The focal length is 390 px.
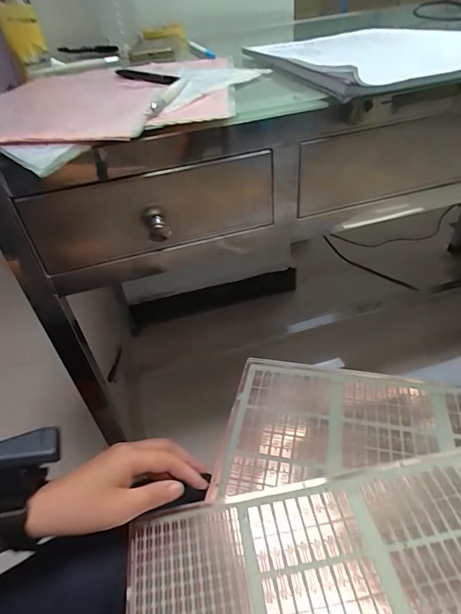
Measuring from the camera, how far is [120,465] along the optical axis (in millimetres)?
338

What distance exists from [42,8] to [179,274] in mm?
641

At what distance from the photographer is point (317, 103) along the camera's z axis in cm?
38.1

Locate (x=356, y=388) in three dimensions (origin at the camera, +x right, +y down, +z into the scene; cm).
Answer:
(14.9, 9.6, 46.5)

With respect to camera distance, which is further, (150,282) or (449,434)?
(150,282)

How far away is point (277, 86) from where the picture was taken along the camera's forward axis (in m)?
0.465

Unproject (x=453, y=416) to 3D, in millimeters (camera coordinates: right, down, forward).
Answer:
(244, 119, 430)

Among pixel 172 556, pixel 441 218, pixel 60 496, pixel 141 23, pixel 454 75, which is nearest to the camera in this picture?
pixel 60 496

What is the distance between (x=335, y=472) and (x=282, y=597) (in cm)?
12.1

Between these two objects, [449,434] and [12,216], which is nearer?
[12,216]

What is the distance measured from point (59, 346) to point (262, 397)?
24.9cm

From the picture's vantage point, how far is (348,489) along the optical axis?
14.96 inches

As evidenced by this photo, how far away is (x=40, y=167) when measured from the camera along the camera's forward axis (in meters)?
0.310

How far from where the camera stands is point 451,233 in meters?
1.359

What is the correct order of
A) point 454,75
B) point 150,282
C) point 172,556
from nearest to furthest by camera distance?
1. point 172,556
2. point 454,75
3. point 150,282

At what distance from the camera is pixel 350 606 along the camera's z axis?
1.015ft

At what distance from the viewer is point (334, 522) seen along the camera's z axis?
35.9 centimetres

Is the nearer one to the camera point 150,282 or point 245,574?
point 245,574

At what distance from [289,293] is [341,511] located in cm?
113.5

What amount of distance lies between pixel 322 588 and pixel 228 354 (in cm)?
78.3

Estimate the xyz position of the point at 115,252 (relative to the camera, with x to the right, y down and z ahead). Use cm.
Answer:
(-12.3, -5.8, 42.5)

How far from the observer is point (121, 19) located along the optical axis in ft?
2.186

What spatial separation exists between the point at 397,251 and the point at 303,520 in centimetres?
130.6
